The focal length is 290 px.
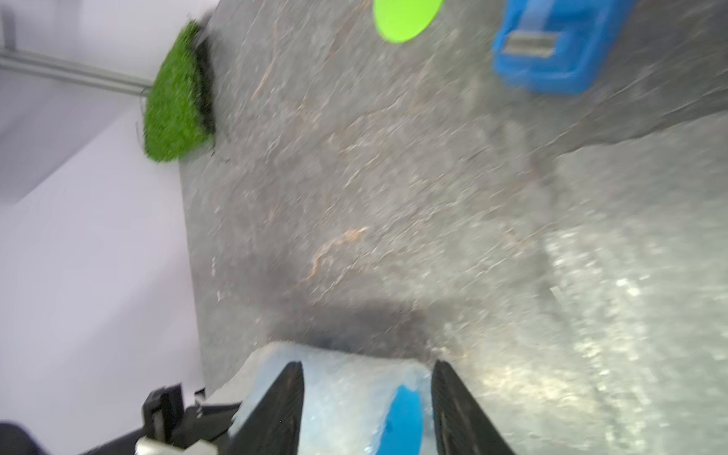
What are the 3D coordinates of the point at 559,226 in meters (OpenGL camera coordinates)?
(0.120, 0.001, -0.176)

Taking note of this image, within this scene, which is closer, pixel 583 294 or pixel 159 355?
pixel 583 294

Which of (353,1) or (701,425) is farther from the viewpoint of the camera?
(353,1)

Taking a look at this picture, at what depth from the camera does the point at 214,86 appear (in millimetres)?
517

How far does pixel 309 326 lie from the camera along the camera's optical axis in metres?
0.366

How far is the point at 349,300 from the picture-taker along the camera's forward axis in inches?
12.22

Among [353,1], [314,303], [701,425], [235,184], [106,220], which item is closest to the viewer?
[701,425]

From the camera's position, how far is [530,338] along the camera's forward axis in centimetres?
19.3

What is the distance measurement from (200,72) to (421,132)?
48.4cm

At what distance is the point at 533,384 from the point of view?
19.4 cm

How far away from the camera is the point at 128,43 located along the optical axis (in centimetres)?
58.1

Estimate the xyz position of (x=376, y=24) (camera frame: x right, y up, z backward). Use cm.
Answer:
(1.1, 17.6, -26.0)

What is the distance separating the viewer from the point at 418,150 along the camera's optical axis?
24.0 cm

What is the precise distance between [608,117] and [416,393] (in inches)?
8.54

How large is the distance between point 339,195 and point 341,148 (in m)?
0.046

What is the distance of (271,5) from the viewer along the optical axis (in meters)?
0.373

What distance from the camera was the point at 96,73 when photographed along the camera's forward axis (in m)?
0.644

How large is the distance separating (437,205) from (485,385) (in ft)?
0.430

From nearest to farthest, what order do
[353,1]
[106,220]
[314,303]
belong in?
[353,1] → [314,303] → [106,220]

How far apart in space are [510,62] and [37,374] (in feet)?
2.822

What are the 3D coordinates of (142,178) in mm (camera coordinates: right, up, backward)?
(-535, 112, -688)

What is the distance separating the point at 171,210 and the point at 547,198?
2.654 ft

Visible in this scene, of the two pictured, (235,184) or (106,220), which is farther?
(106,220)
